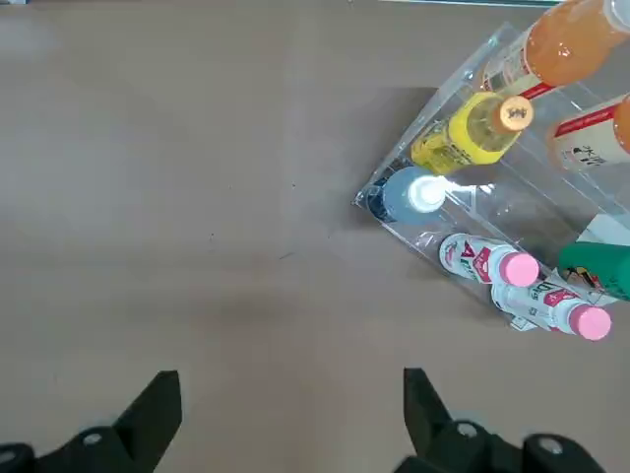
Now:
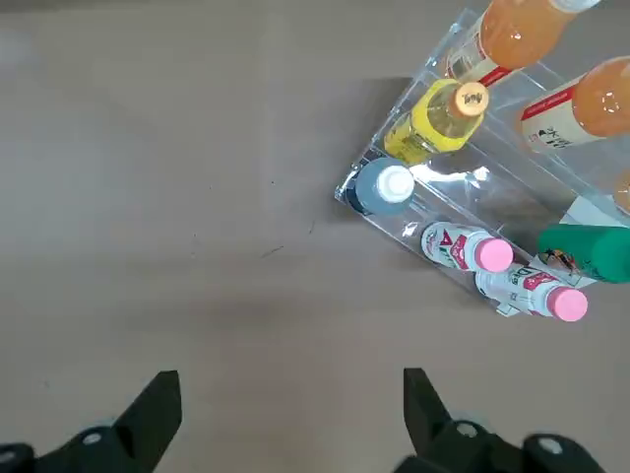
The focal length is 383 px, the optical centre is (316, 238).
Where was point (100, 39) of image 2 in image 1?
[129, 34]
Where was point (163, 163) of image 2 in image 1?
[185, 160]
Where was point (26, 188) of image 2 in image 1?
[46, 179]
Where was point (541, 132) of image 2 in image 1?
[576, 149]
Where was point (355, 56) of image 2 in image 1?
[383, 64]
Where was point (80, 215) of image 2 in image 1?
[98, 208]
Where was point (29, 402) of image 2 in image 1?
[36, 394]
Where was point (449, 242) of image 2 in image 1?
[471, 254]
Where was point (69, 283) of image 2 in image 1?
[84, 276]
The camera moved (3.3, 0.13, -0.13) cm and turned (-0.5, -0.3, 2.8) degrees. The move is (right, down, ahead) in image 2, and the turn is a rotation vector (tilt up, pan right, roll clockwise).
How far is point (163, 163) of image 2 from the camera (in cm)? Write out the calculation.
In image 1: (185, 160)
Lens distortion: small
With the camera's turn undone = (185, 160) rotated by (0.5, 0.3, -2.8) degrees = (183, 163)
Parallax in x = 183 - 163 = 20 px
Pixels from centre = 183 - 316 = -133 px
Depth = (focal length × move right - pixels from centre × move ahead) / parallax = (383 × 3.3 - (-133) × (-0.13)) / 20 = (1263.9 - 17.29) / 20 = 1246.61 / 20 = 62.3 cm
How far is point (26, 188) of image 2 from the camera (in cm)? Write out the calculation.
In image 1: (46, 179)
Lens distortion: small
With the camera's turn undone = (46, 179) rotated by (0.5, 0.3, -2.8) degrees = (46, 189)
Parallax in x = 46 - 26 = 20 px
Pixels from centre = 46 - 316 = -270 px
Depth = (focal length × move right - pixels from centre × move ahead) / parallax = (383 × 3.3 - (-270) × (-0.13)) / 20 = (1263.9 - 35.1) / 20 = 1228.8 / 20 = 61.4 cm
